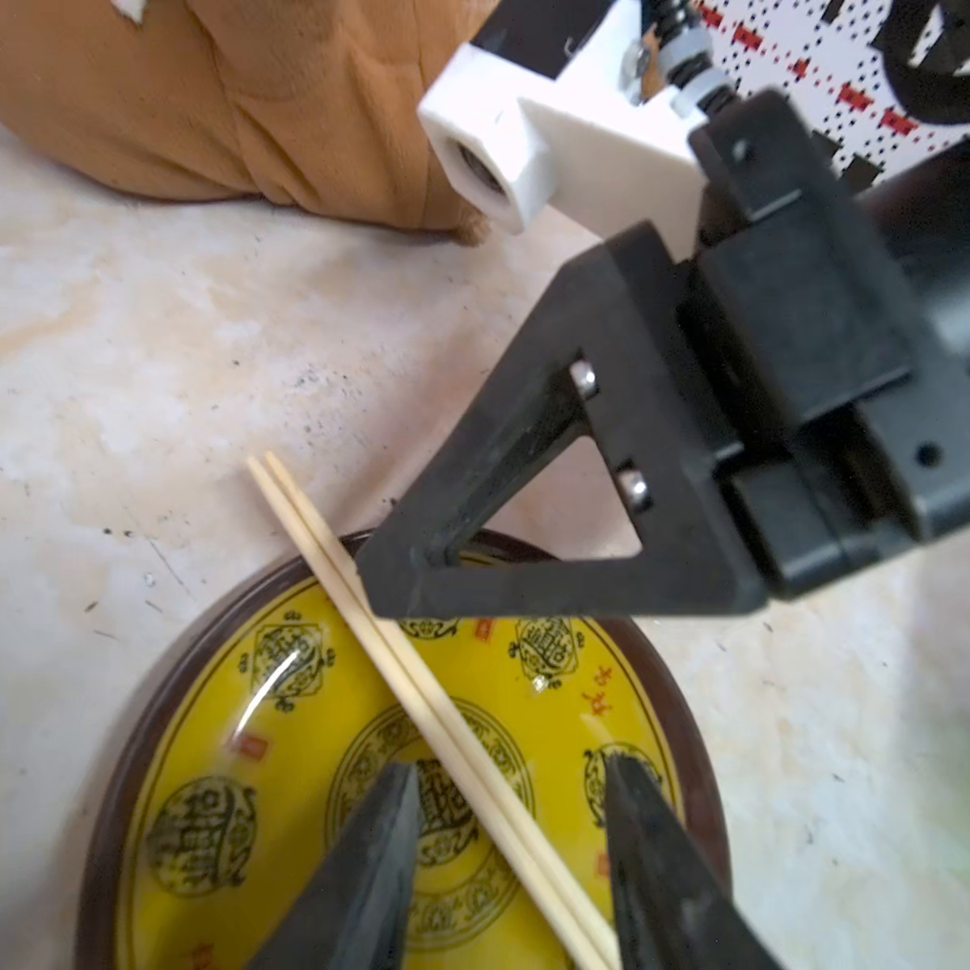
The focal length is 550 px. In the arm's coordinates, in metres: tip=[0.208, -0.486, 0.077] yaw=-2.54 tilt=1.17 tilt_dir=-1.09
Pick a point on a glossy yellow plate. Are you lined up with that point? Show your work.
Glossy yellow plate: pixel (301, 740)
Where the gripper would land if it went straight down: (444, 842)
Gap right in the image: about -0.039 m
Gap up in the image: about 0.021 m
Image right, in the arm's axes = (cos(yaw), sin(yaw)) = (cos(-2.54), sin(-2.54)) = (-0.824, -0.566)
Image up, in the arm's axes = (-sin(yaw), cos(yaw)) = (0.566, -0.824)
Move = gap right * image right + gap up * image up = -0.039 * (-0.824, -0.566) + 0.021 * (0.566, -0.824) = (0.044, 0.005) m
Goal = tip + move = (0.208, -0.486) + (0.044, 0.005) = (0.252, -0.481) m
Length of the move = sqrt(0.044^2 + 0.005^2) = 0.044 m
Lined up (within 0.02 m)? 0.044 >= 0.02, so no
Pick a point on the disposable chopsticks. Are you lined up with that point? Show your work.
Disposable chopsticks: pixel (444, 735)
Where the gripper would land if it went straight down: (444, 842)
Gap right in the image: about -0.004 m
Gap up in the image: about 0.020 m
Image right, in the arm's axes = (cos(yaw), sin(yaw)) = (cos(-2.54), sin(-2.54)) = (-0.824, -0.566)
Image up, in the arm's axes = (-sin(yaw), cos(yaw)) = (0.566, -0.824)
Move = gap right * image right + gap up * image up = -0.004 * (-0.824, -0.566) + 0.020 * (0.566, -0.824) = (0.015, -0.014) m
Goal = tip + move = (0.208, -0.486) + (0.015, -0.014) = (0.223, -0.500) m
Length of the move = sqrt(0.015^2 + (-0.014)^2) = 0.021 m
Lined up (within 0.02 m)? 0.021 >= 0.02, so no
